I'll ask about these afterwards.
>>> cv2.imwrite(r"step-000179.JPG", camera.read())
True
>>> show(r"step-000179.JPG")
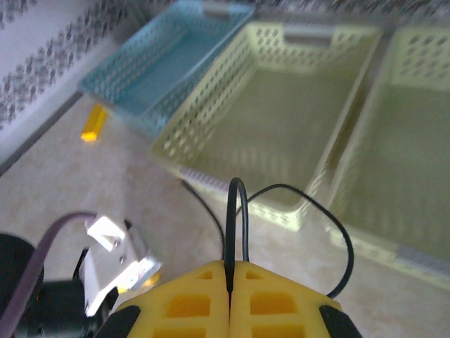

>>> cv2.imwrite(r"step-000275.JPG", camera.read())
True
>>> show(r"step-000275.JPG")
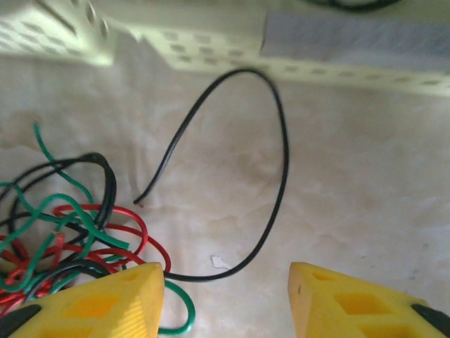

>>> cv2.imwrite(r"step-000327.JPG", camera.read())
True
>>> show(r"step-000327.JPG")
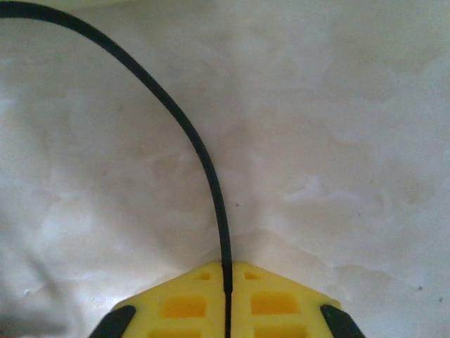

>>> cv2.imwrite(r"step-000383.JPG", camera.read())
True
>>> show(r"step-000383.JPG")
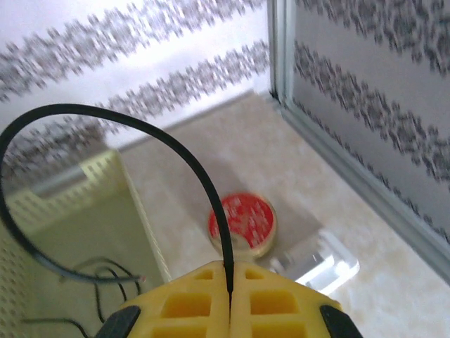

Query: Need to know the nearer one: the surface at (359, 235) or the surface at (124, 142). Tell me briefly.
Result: Looks like the surface at (359, 235).
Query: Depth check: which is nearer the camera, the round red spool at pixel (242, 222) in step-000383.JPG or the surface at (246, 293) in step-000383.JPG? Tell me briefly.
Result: The surface at (246, 293) in step-000383.JPG, I think.
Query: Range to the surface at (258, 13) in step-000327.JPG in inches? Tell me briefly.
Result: The surface at (258, 13) in step-000327.JPG sits about 3.3 inches away.
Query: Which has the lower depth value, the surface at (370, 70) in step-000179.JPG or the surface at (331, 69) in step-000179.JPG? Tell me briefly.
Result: The surface at (370, 70) in step-000179.JPG is closest.
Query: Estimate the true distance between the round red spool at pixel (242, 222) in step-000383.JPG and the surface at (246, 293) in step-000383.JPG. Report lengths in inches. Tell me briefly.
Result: The distance is about 12.3 inches.
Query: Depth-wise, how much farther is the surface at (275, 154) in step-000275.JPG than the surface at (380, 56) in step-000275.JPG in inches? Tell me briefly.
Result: Estimated 3.2 inches.
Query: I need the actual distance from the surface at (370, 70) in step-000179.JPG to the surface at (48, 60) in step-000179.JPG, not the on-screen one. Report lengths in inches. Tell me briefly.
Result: ~25.8 inches
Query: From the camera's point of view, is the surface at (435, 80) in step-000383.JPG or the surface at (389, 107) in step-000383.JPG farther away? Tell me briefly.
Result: The surface at (389, 107) in step-000383.JPG, I'd say.
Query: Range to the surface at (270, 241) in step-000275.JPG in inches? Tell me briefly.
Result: Close to 6.8 inches.
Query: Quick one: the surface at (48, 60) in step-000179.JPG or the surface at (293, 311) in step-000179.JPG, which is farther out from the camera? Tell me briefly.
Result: Farther: the surface at (48, 60) in step-000179.JPG
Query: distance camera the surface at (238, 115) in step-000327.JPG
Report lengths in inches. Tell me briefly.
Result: 3.5 inches, roughly.
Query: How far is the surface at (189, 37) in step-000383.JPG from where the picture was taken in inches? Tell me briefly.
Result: Around 19.1 inches.
